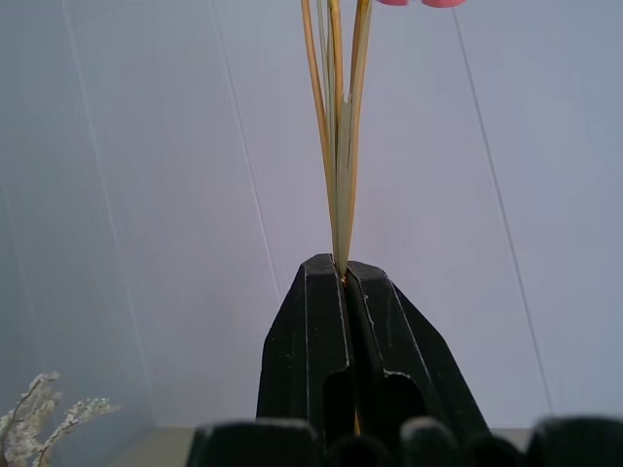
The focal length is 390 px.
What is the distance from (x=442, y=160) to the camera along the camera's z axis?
57.8 cm

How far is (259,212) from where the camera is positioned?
27.34 inches

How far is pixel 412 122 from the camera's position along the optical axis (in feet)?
1.922

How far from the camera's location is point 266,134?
0.673 m

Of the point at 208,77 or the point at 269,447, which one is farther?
the point at 208,77

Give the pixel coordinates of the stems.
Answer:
(340,127)

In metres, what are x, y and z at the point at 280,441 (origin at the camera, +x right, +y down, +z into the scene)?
(-0.003, 0.026, 0.047)

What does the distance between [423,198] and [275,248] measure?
10.47 inches

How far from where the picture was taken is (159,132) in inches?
30.08

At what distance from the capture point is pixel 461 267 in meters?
0.586

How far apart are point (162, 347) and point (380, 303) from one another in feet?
2.788

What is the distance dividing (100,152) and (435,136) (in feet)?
2.265

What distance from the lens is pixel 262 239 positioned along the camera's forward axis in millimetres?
697

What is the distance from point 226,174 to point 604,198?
1.930 ft

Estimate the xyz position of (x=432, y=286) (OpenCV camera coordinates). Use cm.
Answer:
(19.7, 8.4, 60.3)

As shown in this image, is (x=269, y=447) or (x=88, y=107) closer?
(x=269, y=447)

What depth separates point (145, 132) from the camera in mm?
777
